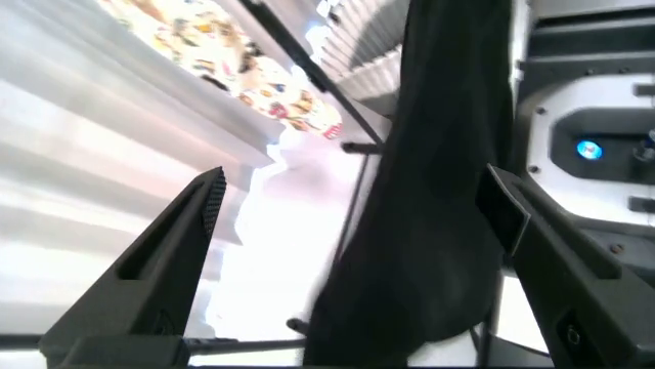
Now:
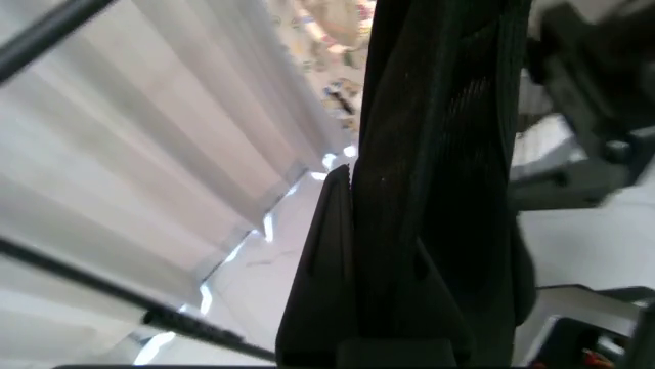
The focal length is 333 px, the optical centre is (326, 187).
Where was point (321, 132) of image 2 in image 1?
[249, 127]
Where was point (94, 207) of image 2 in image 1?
[52, 287]
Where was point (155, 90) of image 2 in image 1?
[59, 152]
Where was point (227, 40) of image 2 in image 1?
[110, 76]
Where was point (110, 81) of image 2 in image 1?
[4, 160]
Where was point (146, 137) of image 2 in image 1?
[73, 200]
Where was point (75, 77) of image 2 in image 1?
out of view
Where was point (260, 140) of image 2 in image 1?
[193, 159]
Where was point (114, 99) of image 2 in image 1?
[19, 177]
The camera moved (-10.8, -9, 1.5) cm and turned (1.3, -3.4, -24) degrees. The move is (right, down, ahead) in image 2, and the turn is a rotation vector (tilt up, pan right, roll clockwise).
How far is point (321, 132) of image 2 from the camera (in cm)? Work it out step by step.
Same point in image 1: (249, 127)
Lens distortion: small
With the camera's turn undone = (249, 127) rotated by (-1.3, 3.4, 24) degrees = (298, 113)
Parallax in x = 298 - 321 = -23 px
Pixels from centre = 298 - 326 = -28 px
Depth = (focal length × move right - pixels from centre × move ahead) / parallax = (333 × (-10.8) - (-28) × 1.5) / (-23) = (-3596.4 - (-42)) / (-23) = -3554.4 / (-23) = 154.5 cm
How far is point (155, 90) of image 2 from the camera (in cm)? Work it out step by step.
Same point in image 1: (59, 152)
Lens distortion: too large to triangulate
Estimated depth ≈ 101.4 cm
